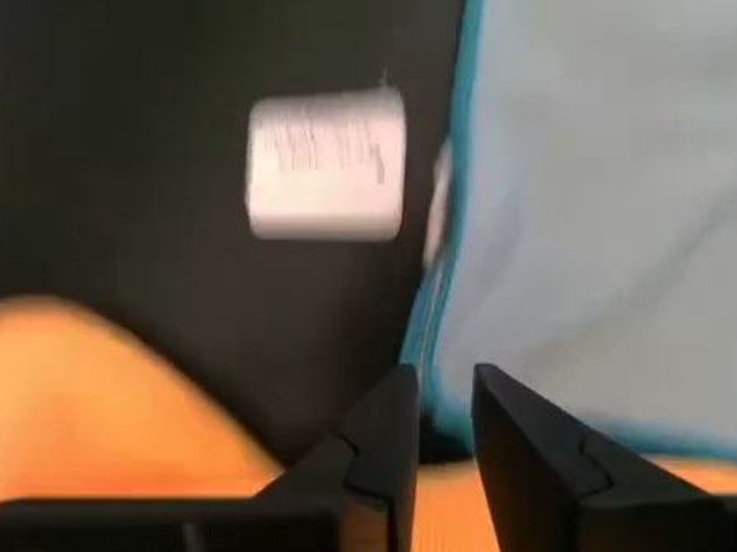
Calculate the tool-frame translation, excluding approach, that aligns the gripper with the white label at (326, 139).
1.3 in left / 1.8 in up
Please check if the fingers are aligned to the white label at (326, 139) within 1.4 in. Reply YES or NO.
NO
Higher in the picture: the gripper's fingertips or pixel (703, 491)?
the gripper's fingertips
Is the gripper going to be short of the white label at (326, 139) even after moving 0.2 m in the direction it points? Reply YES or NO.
NO
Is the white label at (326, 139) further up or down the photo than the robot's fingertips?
up
